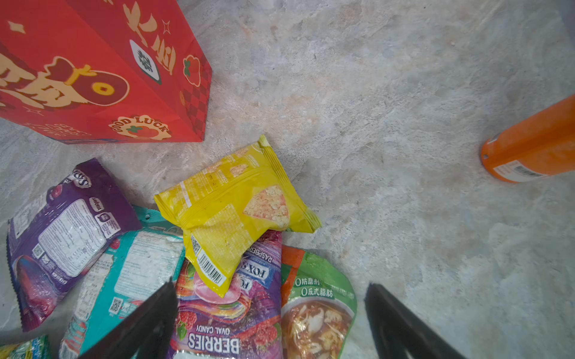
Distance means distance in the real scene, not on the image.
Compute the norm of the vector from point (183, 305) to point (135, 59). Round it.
21 centimetres
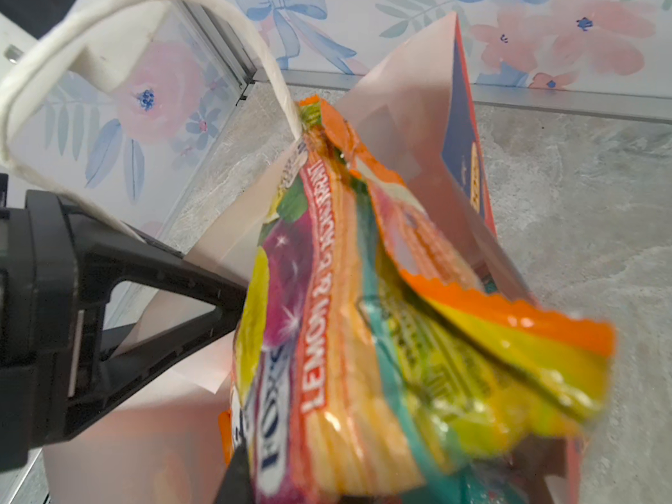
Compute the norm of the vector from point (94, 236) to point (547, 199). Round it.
37 centimetres
